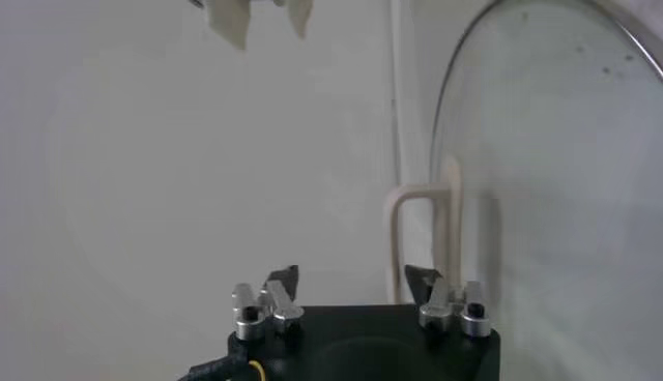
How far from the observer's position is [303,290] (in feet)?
2.029

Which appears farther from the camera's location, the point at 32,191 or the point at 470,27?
the point at 32,191

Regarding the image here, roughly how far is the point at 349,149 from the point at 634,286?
48.4 cm

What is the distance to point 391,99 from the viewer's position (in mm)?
574

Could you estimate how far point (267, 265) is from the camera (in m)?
0.615

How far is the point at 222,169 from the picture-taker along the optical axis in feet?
1.957

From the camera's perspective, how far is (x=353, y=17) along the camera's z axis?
1.846 feet

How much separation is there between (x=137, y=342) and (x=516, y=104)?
2.398ft

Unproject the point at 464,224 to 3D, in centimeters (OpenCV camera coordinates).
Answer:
(11.1, 2.6, 29.0)

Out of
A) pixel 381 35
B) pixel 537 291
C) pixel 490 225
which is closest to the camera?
pixel 537 291

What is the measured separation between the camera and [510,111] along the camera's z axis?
20.0 cm

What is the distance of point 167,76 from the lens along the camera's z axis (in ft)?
1.895

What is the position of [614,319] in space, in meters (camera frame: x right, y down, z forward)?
(0.110, 0.049, 0.133)

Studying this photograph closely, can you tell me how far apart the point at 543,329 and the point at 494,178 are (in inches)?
3.74

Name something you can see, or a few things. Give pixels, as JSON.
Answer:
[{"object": "handle", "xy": [394, 238]}]

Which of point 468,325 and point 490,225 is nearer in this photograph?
point 468,325

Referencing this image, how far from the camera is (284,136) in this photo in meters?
0.587

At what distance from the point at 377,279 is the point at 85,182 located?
1.799ft
